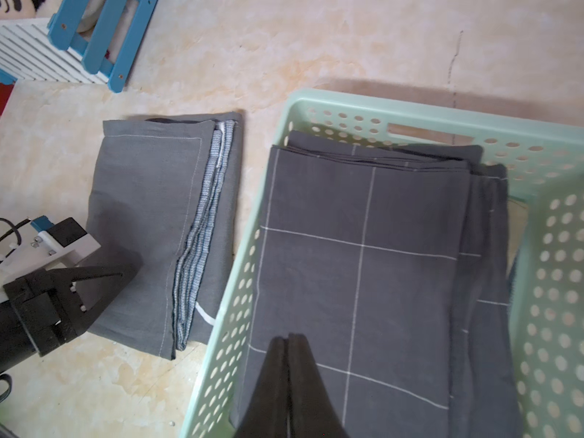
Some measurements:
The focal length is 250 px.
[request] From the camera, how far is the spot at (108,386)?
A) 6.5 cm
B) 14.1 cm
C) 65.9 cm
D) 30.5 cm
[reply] D) 30.5 cm
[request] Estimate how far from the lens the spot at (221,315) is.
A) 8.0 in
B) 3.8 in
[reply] A) 8.0 in
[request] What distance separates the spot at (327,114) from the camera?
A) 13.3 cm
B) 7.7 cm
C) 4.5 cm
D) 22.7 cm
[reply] D) 22.7 cm
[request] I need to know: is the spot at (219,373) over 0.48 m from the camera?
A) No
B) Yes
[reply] A) No
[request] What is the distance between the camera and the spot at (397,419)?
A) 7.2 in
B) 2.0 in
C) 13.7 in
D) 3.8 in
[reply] A) 7.2 in
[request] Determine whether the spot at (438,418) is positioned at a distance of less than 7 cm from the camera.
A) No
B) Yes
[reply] A) No
